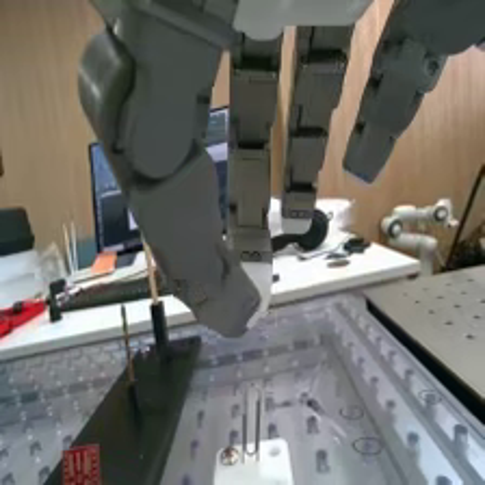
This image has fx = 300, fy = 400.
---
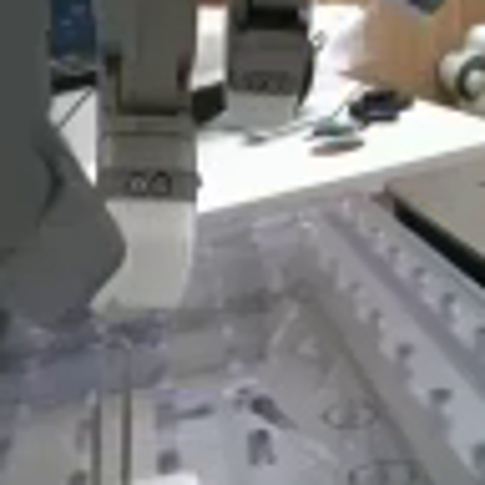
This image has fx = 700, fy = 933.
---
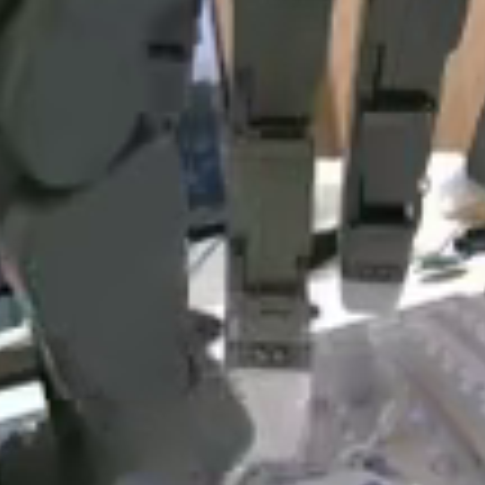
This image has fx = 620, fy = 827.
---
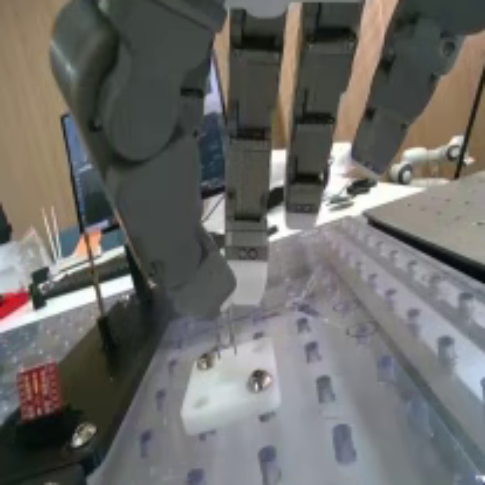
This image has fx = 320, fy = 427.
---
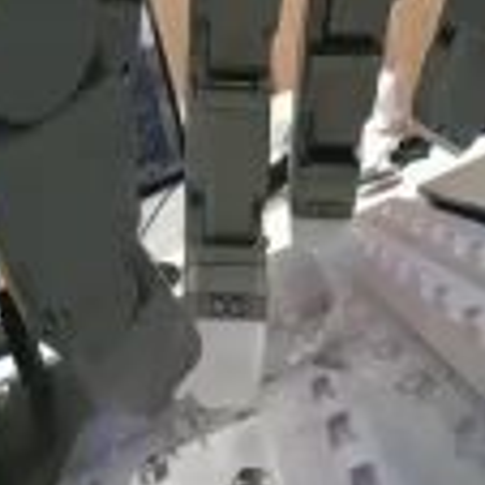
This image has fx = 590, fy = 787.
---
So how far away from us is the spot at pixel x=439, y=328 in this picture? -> The estimated depth of the spot at pixel x=439, y=328 from the camera is 18.2 cm.
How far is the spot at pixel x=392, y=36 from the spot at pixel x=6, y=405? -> The spot at pixel x=392, y=36 and the spot at pixel x=6, y=405 are 242.0 cm apart.
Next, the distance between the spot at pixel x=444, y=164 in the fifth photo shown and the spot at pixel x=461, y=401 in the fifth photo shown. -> Measured point to point, the spot at pixel x=444, y=164 in the fifth photo shown and the spot at pixel x=461, y=401 in the fifth photo shown are 61.3 cm apart.
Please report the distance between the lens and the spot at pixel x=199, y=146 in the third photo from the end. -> The distance between the lens and the spot at pixel x=199, y=146 in the third photo from the end is 97.7 cm.
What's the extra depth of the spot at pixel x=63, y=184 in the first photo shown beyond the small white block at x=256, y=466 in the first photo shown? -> The spot at pixel x=63, y=184 in the first photo shown is more remote from the camera than the small white block at x=256, y=466 in the first photo shown by 257.0 cm.
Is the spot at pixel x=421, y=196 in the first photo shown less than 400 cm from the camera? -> Yep.
